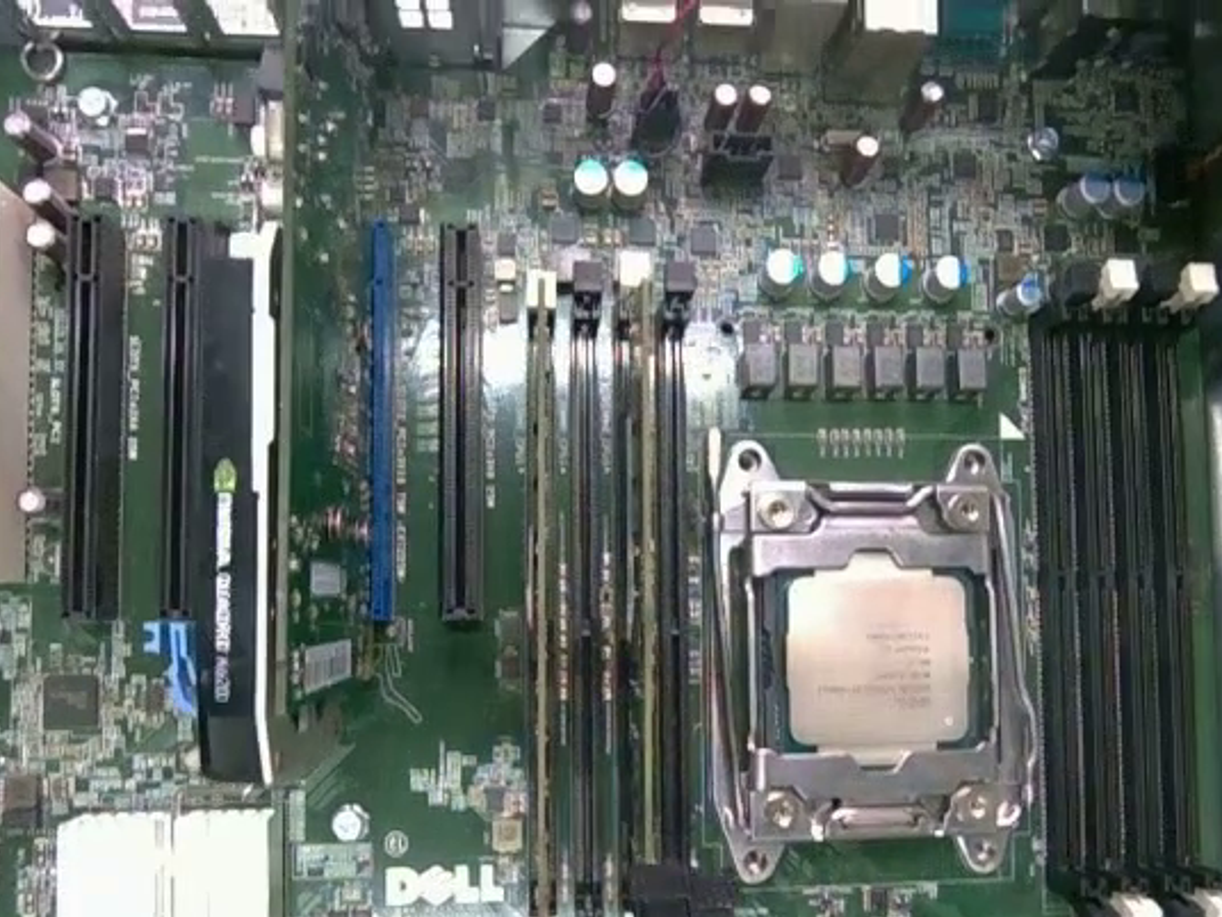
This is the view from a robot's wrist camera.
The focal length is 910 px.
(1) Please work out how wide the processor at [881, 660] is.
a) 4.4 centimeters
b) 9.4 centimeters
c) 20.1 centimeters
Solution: a)
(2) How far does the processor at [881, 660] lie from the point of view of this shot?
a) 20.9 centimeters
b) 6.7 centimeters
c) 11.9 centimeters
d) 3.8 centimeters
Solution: a)
